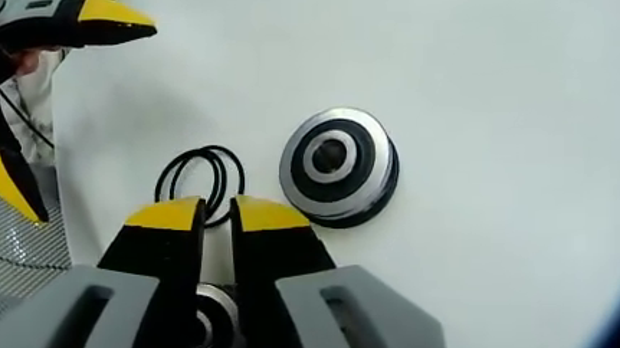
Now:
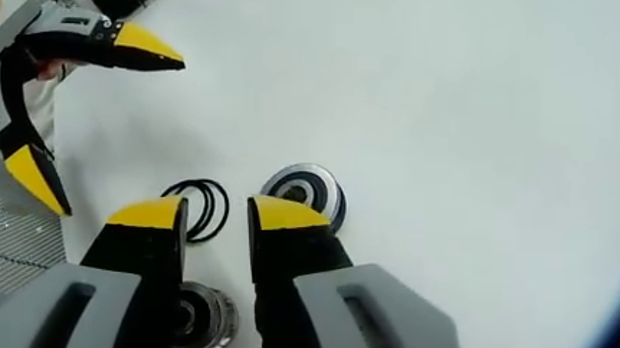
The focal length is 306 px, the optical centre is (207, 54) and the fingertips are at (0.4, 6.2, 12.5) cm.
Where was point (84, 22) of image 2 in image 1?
[47, 4]
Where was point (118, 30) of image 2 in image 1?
[81, 5]
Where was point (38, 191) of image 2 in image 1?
[11, 199]
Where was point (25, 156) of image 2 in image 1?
out of view
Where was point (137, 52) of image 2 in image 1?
[102, 24]
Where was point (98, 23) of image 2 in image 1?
[61, 2]
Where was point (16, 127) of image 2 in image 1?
out of view
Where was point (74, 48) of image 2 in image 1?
[42, 33]
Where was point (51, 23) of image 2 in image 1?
[15, 12]
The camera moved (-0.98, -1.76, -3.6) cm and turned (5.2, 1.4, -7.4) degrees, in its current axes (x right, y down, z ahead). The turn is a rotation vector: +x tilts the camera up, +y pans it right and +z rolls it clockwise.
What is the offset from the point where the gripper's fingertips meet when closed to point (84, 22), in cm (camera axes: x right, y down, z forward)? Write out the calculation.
Same point in image 1: (47, 4)
Lens distortion: too large to triangulate
Depth ~ 21.3 cm
Right of the camera ~ -9.2 cm
Down from the camera ~ -2.4 cm
From the fingertips = (right, down, depth) - fingertips = (-9.2, -2.4, 21.3) - (0.4, 6.2, 12.5) = (-9.6, -8.6, 8.8) cm
Between the fingers? no
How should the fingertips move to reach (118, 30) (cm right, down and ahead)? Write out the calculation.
Same point in image 1: (81, 5)
Lens distortion: too large to triangulate
Depth ~ 20.3 cm
Right of the camera ~ -6.1 cm
Down from the camera ~ -1.6 cm
From the fingertips = (right, down, depth) - fingertips = (-6.1, -1.6, 20.3) - (0.4, 6.2, 12.5) = (-6.5, -7.8, 7.8) cm
Between the fingers? no
